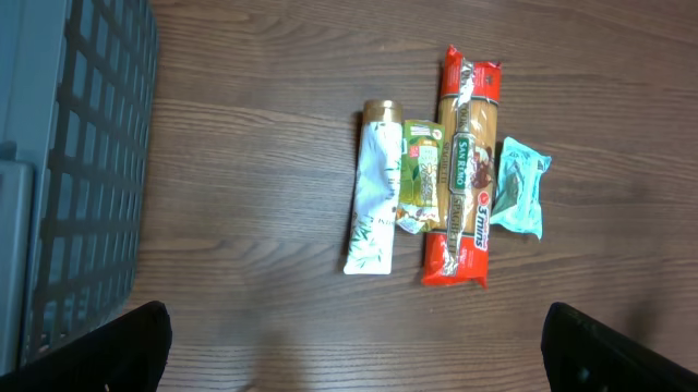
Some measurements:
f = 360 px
How much reach is still needed along the approach axis to get level with the teal packet near (x=517, y=213)? Measure in inches.
In the pointing direction, the distance still to close between the jaws and the teal packet near (x=517, y=213) is 13.4in.

Fingertips to the green packet near (x=422, y=136): how far? Measure in inches.
Measured at the fingertips, my distance to the green packet near (x=422, y=136) is 14.4in.

Compared with the jaws, is the teal packet near (x=517, y=213) on the left or the right?
Measured against the claw, the teal packet near (x=517, y=213) lies right.

